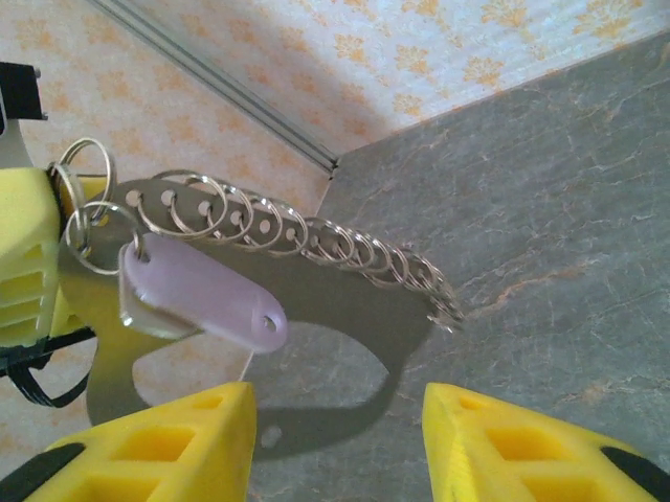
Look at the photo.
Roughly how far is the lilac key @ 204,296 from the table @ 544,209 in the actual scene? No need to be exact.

Approximately 37 cm.

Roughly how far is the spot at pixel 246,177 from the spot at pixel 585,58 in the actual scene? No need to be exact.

Approximately 59 cm.

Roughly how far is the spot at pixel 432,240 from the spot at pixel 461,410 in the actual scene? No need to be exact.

Approximately 43 cm.

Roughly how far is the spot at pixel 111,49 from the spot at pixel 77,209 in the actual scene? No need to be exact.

Approximately 73 cm.

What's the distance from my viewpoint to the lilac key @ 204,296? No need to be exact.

Approximately 10 cm.

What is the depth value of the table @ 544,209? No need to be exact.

Approximately 39 cm.

